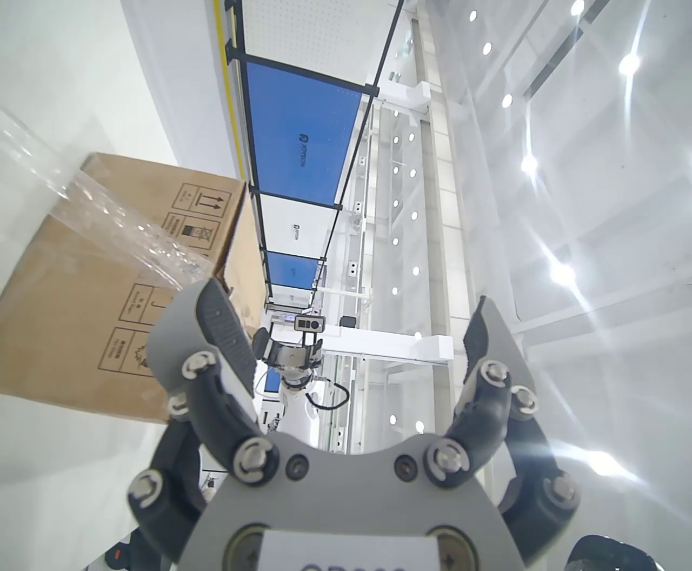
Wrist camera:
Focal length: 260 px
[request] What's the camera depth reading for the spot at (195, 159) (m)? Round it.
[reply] around 1.74 m
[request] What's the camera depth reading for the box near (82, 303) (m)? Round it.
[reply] around 0.19 m
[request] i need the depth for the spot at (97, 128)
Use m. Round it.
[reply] around 0.25 m
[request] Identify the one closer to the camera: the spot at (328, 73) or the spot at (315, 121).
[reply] the spot at (328, 73)
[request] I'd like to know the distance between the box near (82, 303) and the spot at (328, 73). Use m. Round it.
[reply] around 2.43 m
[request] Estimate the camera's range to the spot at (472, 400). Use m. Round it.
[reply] around 0.08 m
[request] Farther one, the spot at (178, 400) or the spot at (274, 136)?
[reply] the spot at (274, 136)
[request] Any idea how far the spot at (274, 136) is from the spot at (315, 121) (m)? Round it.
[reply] around 0.44 m
